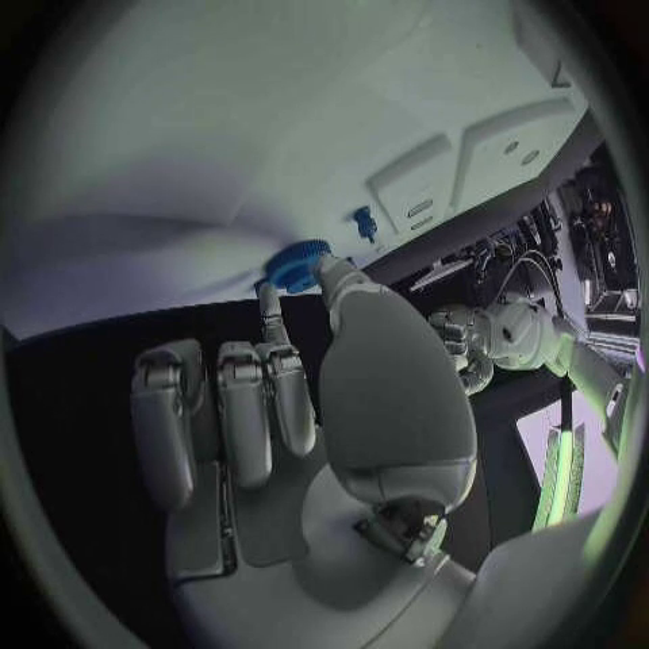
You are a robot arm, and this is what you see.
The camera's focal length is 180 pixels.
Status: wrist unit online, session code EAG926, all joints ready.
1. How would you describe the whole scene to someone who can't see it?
Seen through a round, fisheye-like view, a grey robotic hand reaches toward a pale surface and holds a blue toothed part. A small blue piece sits nearby on the same surface, which also has some raised panels. Another robot hand and arm, a glowing greenish strip and some cluttered equipment are off to the right.
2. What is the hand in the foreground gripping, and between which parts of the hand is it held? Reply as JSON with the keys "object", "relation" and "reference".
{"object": "blue gear", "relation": "held between", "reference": "thumb and index finger of the robot hand"}
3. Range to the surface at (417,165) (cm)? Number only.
7.8
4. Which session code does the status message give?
The session code is EAG926.
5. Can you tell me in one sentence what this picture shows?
A grey robot hand pinches a toothed blue part against a pale surface, with a second robot hand visible to the right.
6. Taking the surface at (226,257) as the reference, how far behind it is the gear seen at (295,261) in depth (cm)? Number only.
2.5
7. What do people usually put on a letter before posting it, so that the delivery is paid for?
A postage stamp
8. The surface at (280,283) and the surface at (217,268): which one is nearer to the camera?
surface at (217,268)
